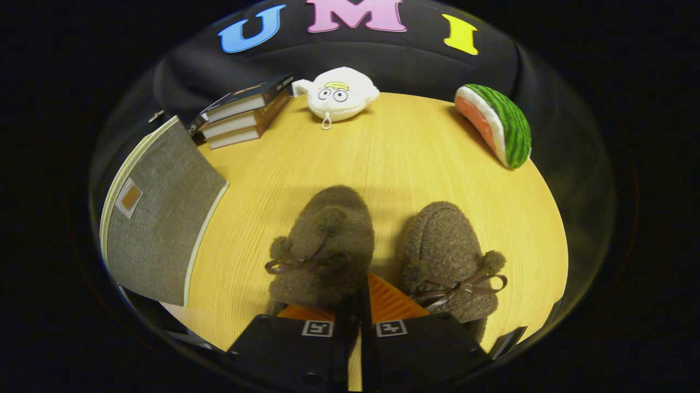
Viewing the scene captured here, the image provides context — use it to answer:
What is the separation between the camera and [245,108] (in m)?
0.268

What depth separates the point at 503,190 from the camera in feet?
0.790

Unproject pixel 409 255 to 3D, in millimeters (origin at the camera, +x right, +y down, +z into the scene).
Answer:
(47, 52, 146)

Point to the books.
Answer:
[245, 117]

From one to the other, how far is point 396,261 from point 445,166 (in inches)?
7.98

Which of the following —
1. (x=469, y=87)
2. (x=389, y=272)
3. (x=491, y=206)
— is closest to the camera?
(x=389, y=272)

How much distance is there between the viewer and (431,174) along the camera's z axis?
0.856 feet

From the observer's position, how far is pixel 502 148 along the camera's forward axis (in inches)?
9.96

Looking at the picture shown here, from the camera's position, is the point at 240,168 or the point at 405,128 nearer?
the point at 240,168

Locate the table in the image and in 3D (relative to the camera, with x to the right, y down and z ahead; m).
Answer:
(394, 159), at (0.065, -0.084, 0.282)

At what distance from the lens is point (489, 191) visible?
0.240 m

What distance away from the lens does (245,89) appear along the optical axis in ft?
1.031

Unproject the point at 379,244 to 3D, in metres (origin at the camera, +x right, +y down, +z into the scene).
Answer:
(0.029, 0.054, 0.198)

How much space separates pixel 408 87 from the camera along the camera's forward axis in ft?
1.753

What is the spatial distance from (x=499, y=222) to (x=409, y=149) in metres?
0.210

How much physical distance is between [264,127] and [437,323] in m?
0.477

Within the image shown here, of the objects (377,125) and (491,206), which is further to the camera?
(377,125)

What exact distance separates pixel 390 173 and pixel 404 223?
0.312 feet

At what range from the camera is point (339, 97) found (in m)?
0.299
